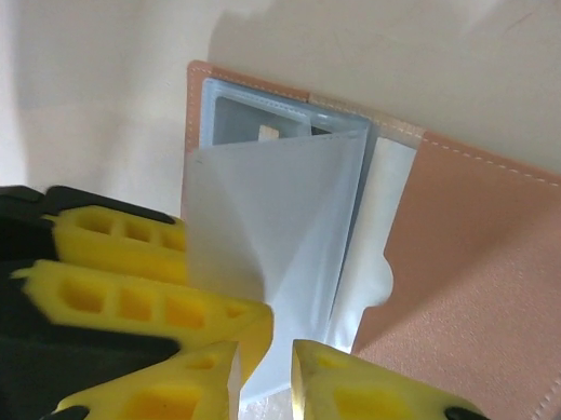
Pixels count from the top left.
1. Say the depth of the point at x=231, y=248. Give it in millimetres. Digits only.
111
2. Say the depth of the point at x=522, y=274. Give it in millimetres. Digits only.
115
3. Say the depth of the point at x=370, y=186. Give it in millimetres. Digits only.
134
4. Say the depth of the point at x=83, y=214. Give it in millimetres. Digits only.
121
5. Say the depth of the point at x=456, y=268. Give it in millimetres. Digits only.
122
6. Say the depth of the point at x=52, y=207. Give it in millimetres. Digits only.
117
